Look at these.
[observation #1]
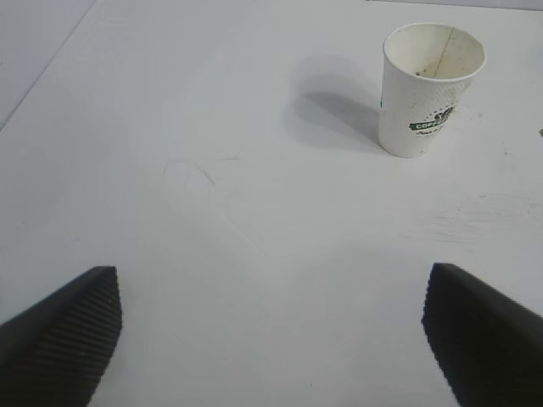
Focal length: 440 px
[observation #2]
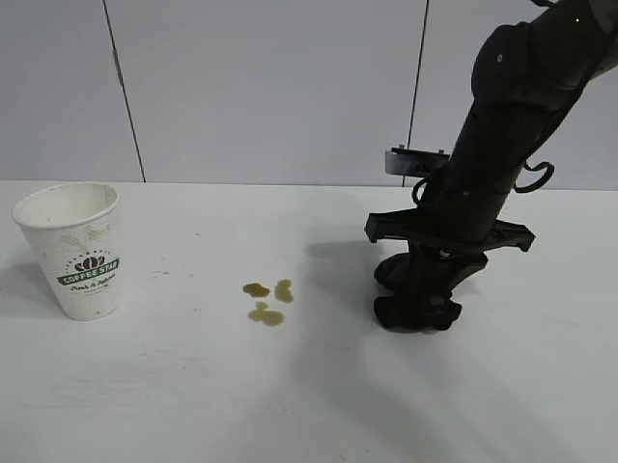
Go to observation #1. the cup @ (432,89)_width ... 76 mm
